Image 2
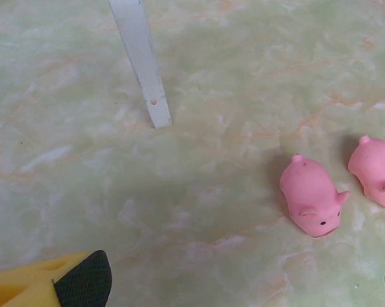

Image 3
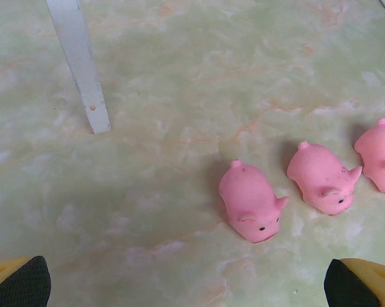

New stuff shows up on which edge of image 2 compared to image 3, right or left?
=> left
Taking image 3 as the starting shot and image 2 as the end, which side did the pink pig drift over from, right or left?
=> left
